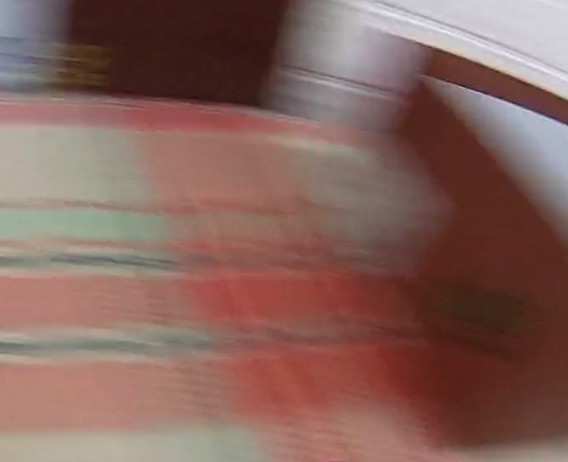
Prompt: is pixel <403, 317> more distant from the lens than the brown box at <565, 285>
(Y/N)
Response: Y

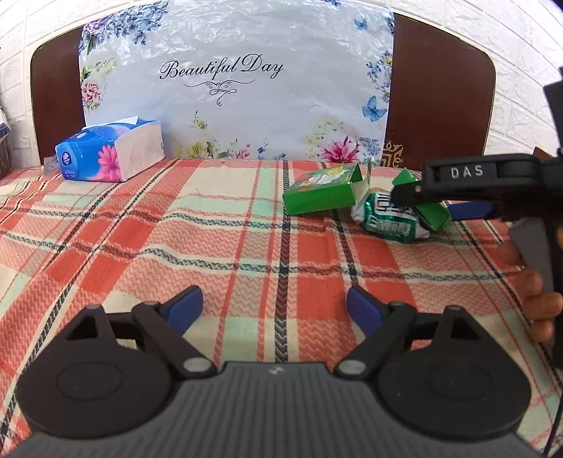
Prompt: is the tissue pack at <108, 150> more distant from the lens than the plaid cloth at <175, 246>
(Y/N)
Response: Y

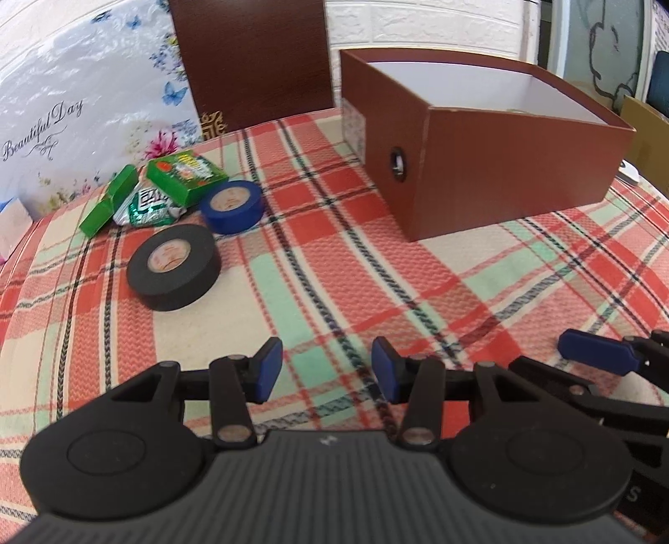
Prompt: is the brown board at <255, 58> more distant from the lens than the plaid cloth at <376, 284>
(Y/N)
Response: Y

